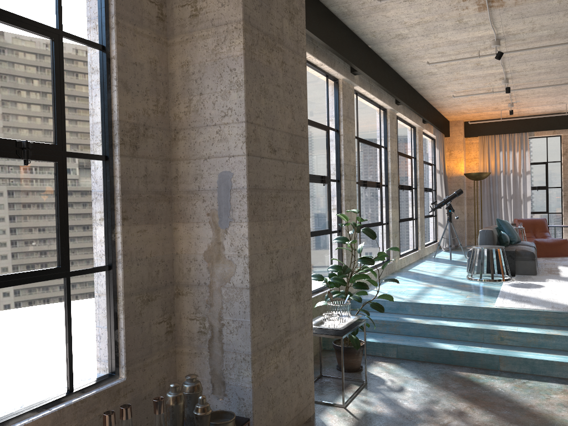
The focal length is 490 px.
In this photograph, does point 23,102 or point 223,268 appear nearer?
point 23,102

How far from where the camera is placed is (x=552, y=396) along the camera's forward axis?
157 inches

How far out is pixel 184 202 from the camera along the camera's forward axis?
10.4ft

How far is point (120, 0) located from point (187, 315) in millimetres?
1935

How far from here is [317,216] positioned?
18.1ft

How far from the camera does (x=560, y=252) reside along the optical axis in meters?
9.64

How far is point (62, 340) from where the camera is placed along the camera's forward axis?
253 cm

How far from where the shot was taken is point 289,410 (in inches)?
133

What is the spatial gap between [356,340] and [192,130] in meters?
2.62

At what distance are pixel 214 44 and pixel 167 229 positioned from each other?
1.19 meters

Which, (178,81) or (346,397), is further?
(346,397)

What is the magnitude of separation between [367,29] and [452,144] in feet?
24.5

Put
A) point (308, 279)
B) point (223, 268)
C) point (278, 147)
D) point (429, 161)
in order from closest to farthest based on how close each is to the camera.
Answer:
point (223, 268), point (278, 147), point (308, 279), point (429, 161)

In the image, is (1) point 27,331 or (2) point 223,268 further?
(2) point 223,268

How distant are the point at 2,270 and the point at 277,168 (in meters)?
1.71

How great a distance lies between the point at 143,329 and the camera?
2948 mm

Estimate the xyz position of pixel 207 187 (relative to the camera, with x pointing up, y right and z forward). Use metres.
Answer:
(0.16, -0.48, 3.07)

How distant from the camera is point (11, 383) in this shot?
228cm

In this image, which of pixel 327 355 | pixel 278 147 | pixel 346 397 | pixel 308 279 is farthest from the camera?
pixel 327 355

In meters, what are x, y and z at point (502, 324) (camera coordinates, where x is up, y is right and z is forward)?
(-1.16, 2.28, 5.14)

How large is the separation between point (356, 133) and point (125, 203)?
4.51 metres

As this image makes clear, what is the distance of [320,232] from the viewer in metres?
5.58

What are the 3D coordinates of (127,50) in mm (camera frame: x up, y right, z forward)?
(945, -913, 2865)
